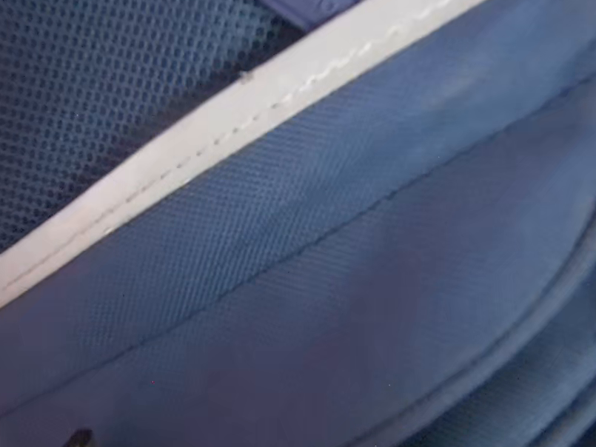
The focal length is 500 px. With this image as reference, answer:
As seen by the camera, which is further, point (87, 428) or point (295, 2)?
point (87, 428)

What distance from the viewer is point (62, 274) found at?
0.294ft

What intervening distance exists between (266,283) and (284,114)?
1.17 inches

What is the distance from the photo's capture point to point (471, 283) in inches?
3.33

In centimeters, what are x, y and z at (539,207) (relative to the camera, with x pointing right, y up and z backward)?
(3.6, 0.3, -8.2)

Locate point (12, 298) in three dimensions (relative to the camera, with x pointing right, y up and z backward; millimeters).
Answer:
(-56, -14, -92)

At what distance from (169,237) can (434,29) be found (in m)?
0.052

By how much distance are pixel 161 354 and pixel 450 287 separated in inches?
2.09

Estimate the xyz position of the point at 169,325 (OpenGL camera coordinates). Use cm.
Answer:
(-2.5, -1.8, -9.3)

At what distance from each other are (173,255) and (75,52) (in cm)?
3.7

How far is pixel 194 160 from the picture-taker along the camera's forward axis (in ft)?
0.260

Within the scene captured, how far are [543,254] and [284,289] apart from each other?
4.1cm

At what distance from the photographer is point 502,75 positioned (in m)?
0.075

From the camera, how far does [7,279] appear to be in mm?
91

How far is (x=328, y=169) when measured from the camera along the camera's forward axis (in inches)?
3.12

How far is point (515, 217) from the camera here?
82 mm

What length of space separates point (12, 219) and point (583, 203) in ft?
0.319

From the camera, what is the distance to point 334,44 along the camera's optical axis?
0.072 meters

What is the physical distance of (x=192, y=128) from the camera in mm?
78
